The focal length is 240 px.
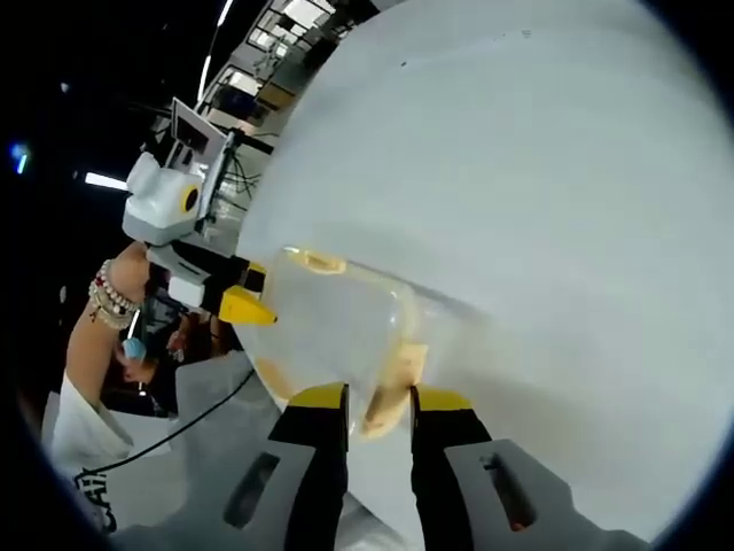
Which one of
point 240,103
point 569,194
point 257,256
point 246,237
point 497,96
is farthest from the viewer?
point 240,103

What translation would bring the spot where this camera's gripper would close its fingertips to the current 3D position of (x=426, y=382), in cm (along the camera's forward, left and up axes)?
(5.0, -2.8, -2.7)

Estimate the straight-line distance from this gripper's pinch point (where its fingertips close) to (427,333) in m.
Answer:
0.07

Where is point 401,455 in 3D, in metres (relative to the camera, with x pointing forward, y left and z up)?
(0.174, -0.023, -0.156)

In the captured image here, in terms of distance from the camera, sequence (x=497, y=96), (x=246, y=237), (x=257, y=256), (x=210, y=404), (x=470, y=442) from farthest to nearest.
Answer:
(x=246, y=237)
(x=257, y=256)
(x=210, y=404)
(x=497, y=96)
(x=470, y=442)

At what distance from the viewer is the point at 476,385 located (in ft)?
0.50

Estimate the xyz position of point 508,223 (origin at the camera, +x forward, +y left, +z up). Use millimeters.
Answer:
(158, -98, 41)

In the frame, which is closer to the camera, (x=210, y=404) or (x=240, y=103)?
(x=210, y=404)

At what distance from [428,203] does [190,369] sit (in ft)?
1.70

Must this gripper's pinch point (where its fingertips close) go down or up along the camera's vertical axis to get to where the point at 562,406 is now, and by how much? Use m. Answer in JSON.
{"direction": "down", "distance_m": 0.027}

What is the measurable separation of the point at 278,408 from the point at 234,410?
84 mm

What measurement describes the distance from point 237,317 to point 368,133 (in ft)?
0.94

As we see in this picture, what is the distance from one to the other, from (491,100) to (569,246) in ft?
0.56

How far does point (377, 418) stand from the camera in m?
0.12

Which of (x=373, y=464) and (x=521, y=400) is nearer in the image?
(x=521, y=400)

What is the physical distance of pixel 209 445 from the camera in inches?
10.02

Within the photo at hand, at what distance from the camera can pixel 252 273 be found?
241 mm

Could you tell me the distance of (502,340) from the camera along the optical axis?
0.15m

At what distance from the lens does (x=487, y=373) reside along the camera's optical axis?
148mm

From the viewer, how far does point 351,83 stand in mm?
398

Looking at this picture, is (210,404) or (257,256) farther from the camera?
(257,256)

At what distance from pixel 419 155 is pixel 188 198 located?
239mm

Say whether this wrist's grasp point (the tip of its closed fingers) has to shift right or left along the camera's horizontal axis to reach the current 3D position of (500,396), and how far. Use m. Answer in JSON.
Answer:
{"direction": "right", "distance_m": 0.074}

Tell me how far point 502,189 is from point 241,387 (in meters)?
0.50

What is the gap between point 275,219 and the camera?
0.45m

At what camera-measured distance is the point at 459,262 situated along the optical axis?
0.592 feet

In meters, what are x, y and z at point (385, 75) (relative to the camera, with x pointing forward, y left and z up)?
(0.317, -0.017, 0.361)
